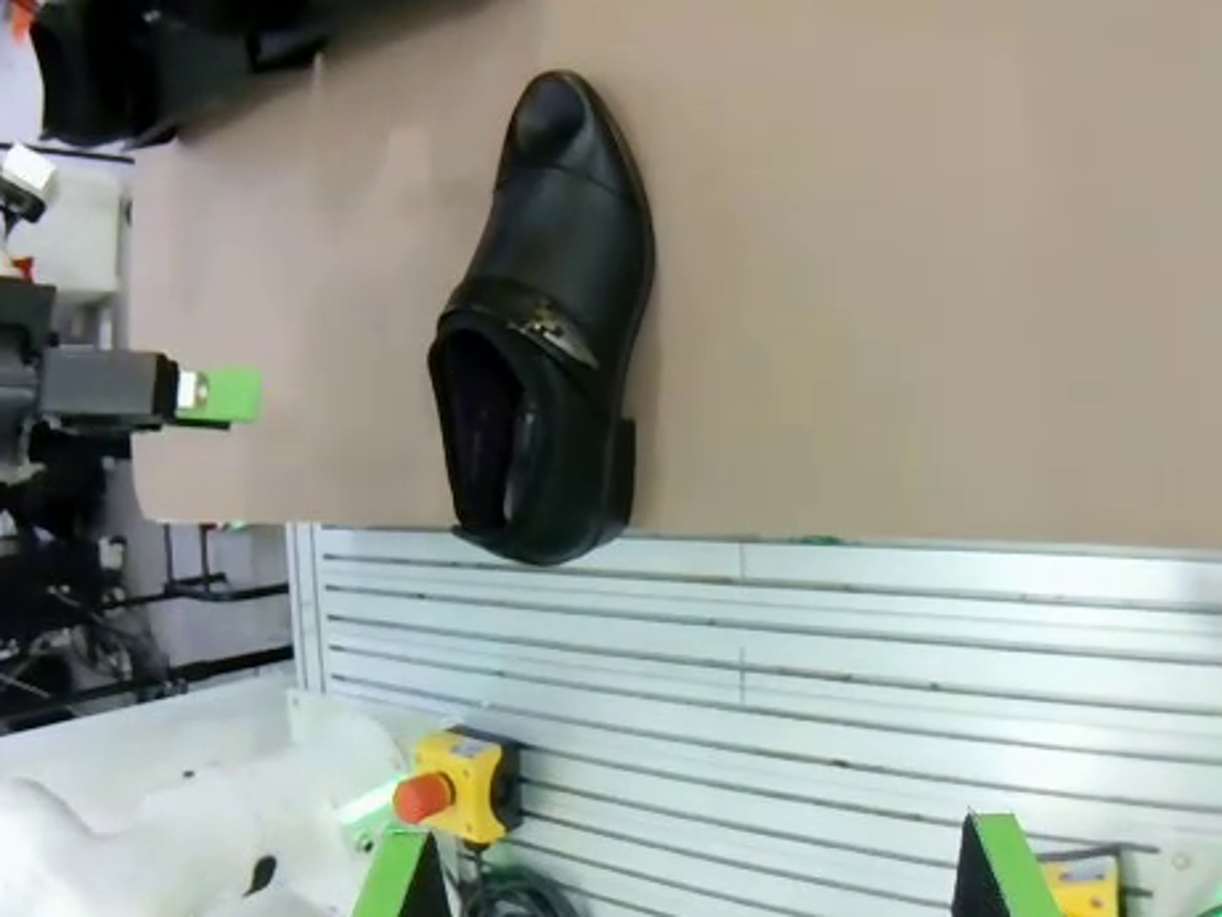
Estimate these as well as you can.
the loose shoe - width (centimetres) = 10.2
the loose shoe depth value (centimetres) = 45.7
